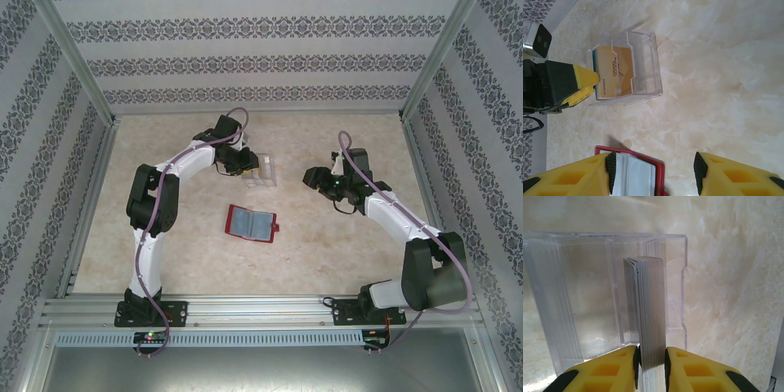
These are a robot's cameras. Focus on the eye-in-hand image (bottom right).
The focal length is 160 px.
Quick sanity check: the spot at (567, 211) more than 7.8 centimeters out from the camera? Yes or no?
Yes.
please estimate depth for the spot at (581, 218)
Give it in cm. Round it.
12 centimeters.
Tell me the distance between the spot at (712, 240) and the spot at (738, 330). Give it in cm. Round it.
20 centimeters.
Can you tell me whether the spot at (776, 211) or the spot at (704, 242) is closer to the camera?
The spot at (704, 242).
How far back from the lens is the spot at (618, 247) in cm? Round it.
14 centimeters.
